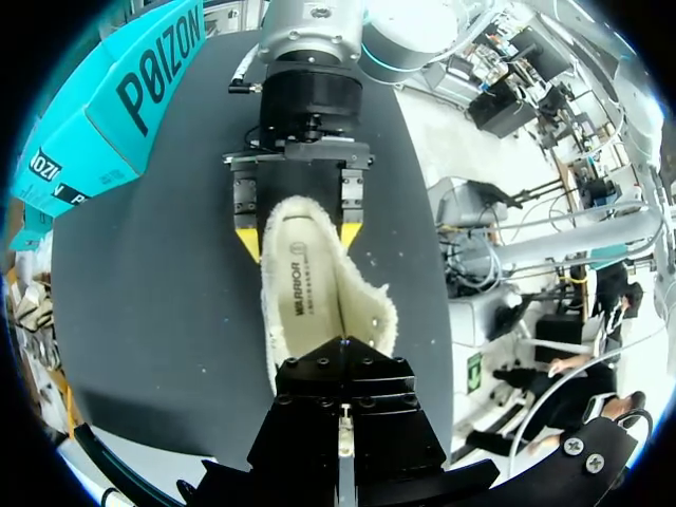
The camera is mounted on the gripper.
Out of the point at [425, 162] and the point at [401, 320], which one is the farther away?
the point at [425, 162]
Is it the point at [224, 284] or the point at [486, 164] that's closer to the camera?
the point at [224, 284]
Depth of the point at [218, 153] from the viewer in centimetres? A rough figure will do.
22 cm
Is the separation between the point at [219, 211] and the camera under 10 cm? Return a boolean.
false
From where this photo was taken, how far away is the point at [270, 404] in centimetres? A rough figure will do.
20 cm
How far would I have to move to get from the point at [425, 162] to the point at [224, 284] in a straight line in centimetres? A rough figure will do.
137 cm
